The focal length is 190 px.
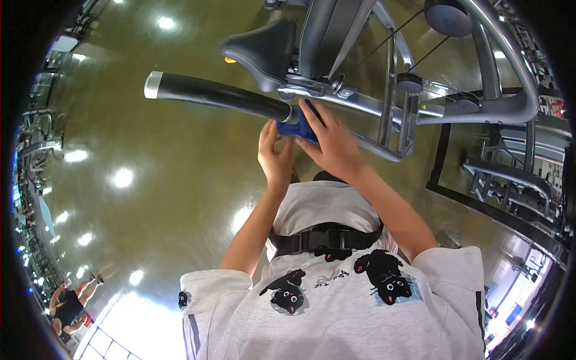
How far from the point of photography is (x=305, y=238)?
1.020 feet

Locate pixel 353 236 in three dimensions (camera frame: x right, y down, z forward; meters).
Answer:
(0.103, 0.082, 0.309)

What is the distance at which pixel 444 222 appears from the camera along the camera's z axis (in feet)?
4.71

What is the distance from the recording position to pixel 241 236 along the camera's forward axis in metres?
0.31

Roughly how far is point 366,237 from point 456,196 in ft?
5.39

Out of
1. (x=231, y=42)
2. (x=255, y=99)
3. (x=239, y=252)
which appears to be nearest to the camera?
(x=255, y=99)

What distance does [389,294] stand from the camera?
16.2 cm

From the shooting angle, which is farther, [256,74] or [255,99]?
[256,74]

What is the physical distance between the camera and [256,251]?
32.4cm

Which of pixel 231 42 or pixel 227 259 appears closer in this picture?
pixel 227 259

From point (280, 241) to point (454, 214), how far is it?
1.91m

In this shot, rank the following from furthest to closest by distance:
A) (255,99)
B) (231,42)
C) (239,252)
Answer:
(231,42)
(239,252)
(255,99)

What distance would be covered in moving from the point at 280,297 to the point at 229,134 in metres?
1.08

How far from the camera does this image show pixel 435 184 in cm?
123.6

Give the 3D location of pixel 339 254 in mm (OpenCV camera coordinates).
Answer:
(67, 100, 270)

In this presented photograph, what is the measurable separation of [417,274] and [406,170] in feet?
4.26

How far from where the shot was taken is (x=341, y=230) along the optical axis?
31.3cm

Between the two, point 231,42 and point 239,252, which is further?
point 231,42

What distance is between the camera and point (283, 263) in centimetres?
30.5

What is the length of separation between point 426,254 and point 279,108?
1.143 feet

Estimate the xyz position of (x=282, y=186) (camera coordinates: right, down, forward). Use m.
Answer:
(-0.025, -0.006, 0.339)

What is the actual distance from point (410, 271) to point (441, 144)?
1474 millimetres

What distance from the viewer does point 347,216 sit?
1.045 feet
